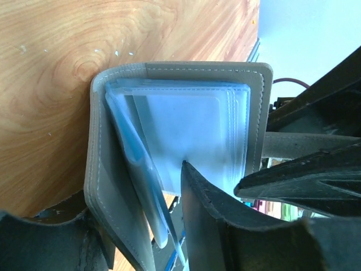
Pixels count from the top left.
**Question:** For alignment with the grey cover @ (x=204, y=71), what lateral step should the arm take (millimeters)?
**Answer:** 27 mm to the right

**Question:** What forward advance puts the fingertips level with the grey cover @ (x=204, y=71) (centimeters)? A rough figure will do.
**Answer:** 2 cm

